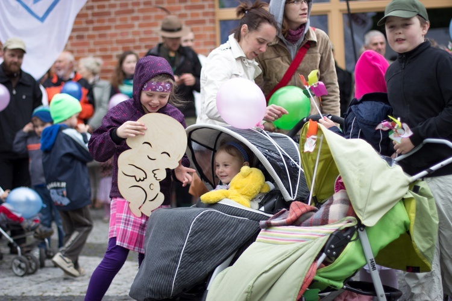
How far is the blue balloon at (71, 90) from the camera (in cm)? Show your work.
Edge pixels: (62, 86), (82, 95)
Actual span ≈ 25.2 cm
Span in the image = √((82 - 62)² + (95 - 86)²) = 22 px
Focal length ≈ 660 px
Depth = focal length × actual span / span in the image = 660 × 25.2 / 22 = 756.0 cm
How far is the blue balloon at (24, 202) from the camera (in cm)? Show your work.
Edge pixels: (10, 191), (39, 211)
Actual span ≈ 34.0 cm
Span in the image = √((39 - 10)² + (211 - 191)²) = 35 px
Depth = focal length × actual span / span in the image = 660 × 34.0 / 35 = 641.1 cm
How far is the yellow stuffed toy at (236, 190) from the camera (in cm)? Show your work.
Edge pixels: (207, 204), (257, 168)
Actual span ≈ 34.9 cm
Span in the image = √((257 - 207)² + (204 - 168)²) = 62 px
Depth = focal length × actual span / span in the image = 660 × 34.9 / 62 = 371.5 cm
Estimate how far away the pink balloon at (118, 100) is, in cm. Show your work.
Edge pixels: (108, 107), (128, 96)
Actual span ≈ 27.8 cm
Span in the image = √((128 - 108)² + (107 - 96)²) = 23 px
Depth = focal length × actual span / span in the image = 660 × 27.8 / 23 = 797.7 cm
